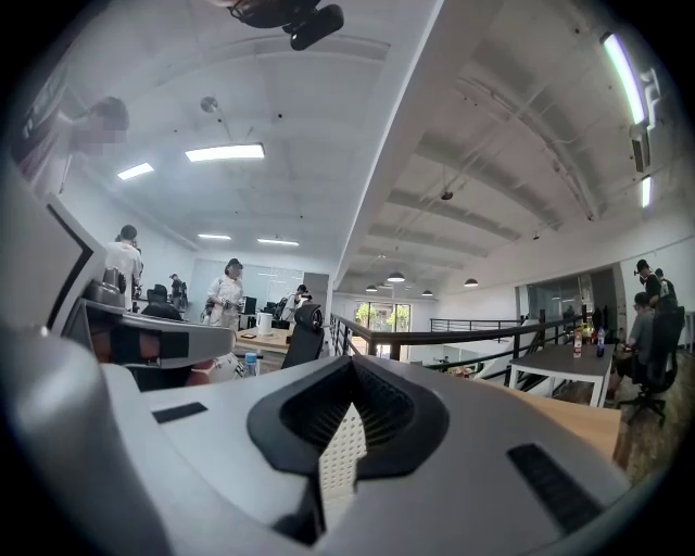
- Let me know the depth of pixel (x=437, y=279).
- That's 719.8 centimetres.
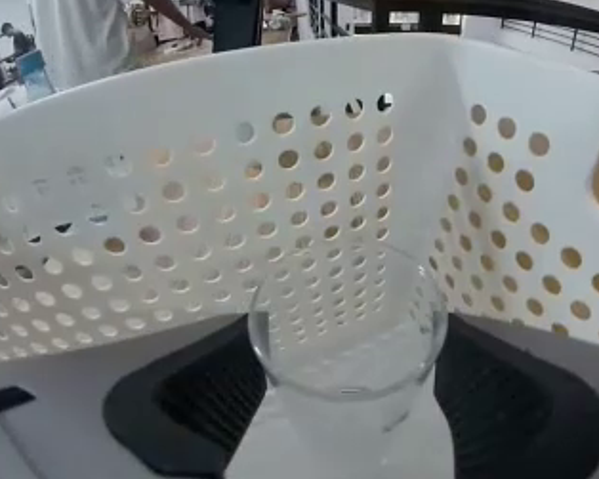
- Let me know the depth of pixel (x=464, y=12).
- That's 54.2 centimetres.
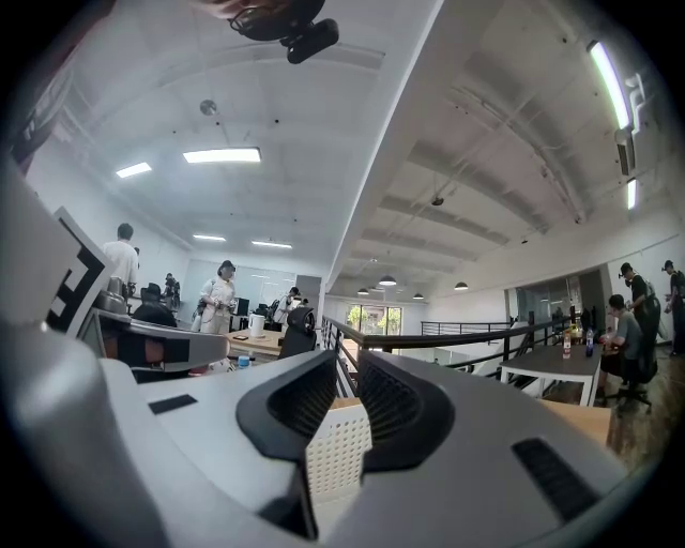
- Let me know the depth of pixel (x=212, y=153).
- That's 144.1 centimetres.
